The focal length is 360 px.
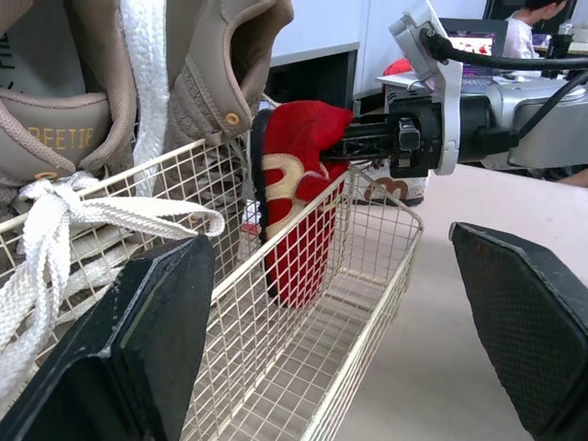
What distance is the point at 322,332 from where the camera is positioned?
1.084ft

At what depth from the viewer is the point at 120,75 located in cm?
18.6

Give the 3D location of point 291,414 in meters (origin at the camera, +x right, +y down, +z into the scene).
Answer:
(-0.004, 0.147, 0.264)

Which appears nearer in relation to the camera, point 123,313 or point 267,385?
point 123,313

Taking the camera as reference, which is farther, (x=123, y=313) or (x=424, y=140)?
(x=424, y=140)

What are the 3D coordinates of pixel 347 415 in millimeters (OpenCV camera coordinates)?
(39, 151, 270)

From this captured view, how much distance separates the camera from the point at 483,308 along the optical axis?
86 millimetres

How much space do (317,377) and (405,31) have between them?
0.848ft

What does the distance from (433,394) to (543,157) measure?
0.195 meters

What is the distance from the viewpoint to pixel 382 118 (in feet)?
0.844

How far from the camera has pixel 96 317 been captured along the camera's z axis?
0.198 ft

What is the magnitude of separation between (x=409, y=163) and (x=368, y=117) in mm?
45

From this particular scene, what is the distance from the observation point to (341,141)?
0.262 meters

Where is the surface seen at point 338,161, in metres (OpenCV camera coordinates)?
(0.031, -0.041, 0.271)

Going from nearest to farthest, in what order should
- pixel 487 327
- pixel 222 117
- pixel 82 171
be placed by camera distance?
1. pixel 487 327
2. pixel 82 171
3. pixel 222 117

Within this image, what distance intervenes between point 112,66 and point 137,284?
163 millimetres

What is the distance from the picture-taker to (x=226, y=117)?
0.774 ft

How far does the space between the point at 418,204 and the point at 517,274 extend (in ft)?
1.630

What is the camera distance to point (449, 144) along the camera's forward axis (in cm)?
23.8

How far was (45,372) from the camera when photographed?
0.055m

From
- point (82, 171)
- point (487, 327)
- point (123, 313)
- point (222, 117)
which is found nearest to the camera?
point (123, 313)

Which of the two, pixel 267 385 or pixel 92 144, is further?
pixel 267 385

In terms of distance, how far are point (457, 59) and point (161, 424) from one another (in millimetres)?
230
